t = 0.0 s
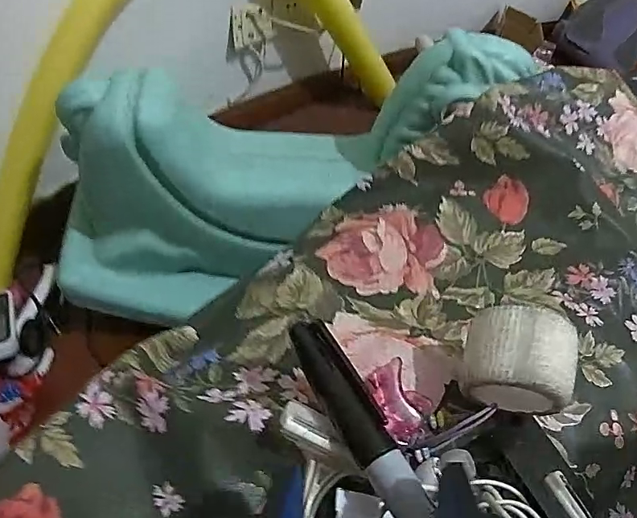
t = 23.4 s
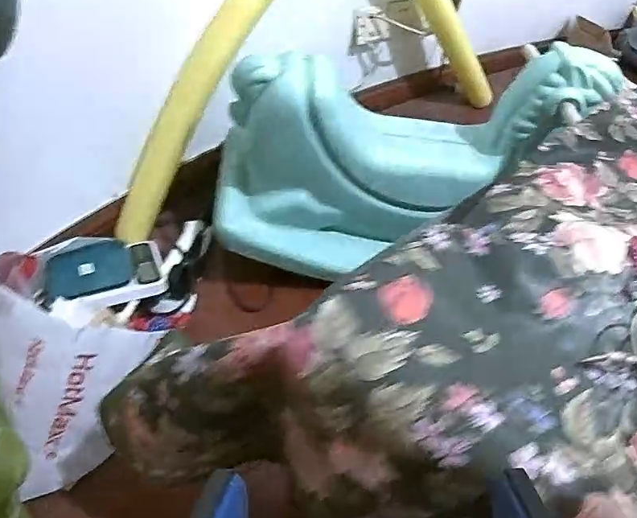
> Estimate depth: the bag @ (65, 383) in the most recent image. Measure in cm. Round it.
Roughly 53 centimetres
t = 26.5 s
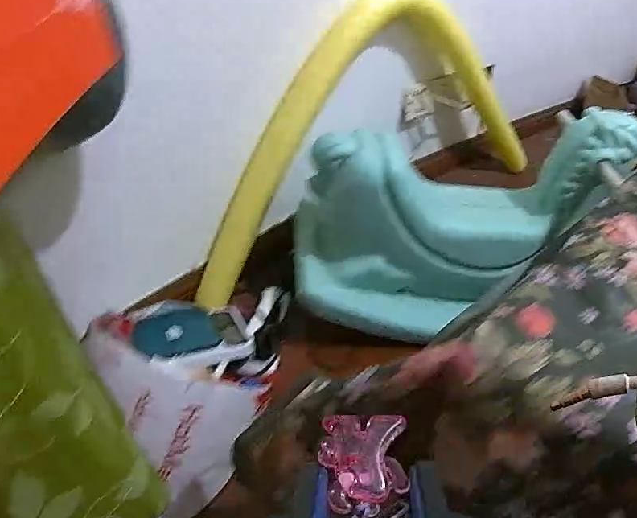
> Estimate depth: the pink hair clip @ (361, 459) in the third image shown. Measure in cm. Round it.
Roughly 12 centimetres
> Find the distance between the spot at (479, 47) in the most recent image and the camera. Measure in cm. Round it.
Roughly 105 centimetres
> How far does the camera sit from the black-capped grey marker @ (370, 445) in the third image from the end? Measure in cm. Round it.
Roughly 13 centimetres
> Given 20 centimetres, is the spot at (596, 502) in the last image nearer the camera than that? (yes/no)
No
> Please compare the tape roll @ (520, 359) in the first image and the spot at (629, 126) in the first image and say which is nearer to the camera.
The tape roll @ (520, 359) in the first image
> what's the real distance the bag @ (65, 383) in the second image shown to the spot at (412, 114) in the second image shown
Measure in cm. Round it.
Roughly 92 centimetres
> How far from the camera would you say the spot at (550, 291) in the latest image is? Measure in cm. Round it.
Roughly 31 centimetres
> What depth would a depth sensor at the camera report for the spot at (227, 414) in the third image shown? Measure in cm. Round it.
Roughly 62 centimetres
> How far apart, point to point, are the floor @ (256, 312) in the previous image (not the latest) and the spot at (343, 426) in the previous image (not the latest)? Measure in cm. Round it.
Roughly 58 centimetres
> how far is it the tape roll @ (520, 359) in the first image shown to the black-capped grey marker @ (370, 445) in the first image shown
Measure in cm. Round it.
Roughly 5 centimetres
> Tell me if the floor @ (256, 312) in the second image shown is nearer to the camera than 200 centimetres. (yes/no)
Yes
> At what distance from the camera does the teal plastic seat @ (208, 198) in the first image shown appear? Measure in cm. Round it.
Roughly 58 centimetres
